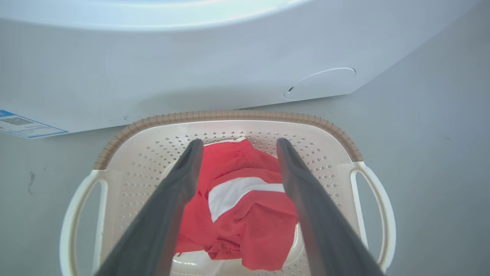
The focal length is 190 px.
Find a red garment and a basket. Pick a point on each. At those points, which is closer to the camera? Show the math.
Red garment: pixel (249, 234), depth ≈ 21.2 cm
Basket: pixel (138, 156), depth ≈ 23.9 cm
Comparison: 21.2 < 23.9
Closer: red garment
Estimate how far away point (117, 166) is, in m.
0.209
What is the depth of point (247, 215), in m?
0.217
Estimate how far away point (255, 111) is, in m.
0.230
